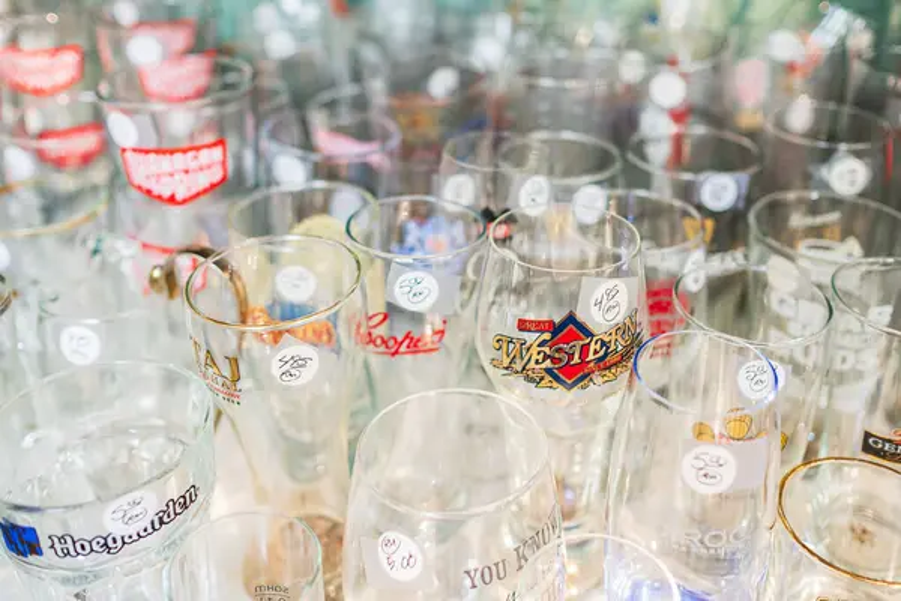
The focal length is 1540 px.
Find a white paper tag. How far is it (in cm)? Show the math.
Location: (709, 469)
Edges: (682, 468), (738, 471)
Size in pixels = √((738 − 682)² + (471 − 468)²) = 56 px
Real size ≈ 1.9 cm
Depth = focal length × real size / size in pixels = 1540 × 1.9 / 56 = 52.2 cm
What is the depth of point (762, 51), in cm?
84.4
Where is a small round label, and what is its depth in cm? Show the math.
Location: (131, 513)
Edges: (104, 525), (158, 499)
Size in pixels = √((158 − 104)² + (525 − 499)²) = 60 px
Real size ≈ 2.1 cm
Depth = focal length × real size / size in pixels = 1540 × 2.1 / 60 = 53.9 cm
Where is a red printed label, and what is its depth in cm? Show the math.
Location: (176, 172)
Edges: (125, 175), (227, 169)
Size in pixels = √((227 − 125)² + (175 − 169)²) = 102 px
Real size ≈ 4.8 cm
Depth = focal length × real size / size in pixels = 1540 × 4.8 / 102 = 72.5 cm
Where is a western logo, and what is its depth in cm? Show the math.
Location: (568, 352)
Edges: (491, 359), (637, 347)
Size in pixels = √((637 − 491)² + (359 − 347)²) = 146 px
Real size ≈ 5.5 cm
Depth = focal length × real size / size in pixels = 1540 × 5.5 / 146 = 58.0 cm
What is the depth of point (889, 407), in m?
0.619
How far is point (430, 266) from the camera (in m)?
0.618
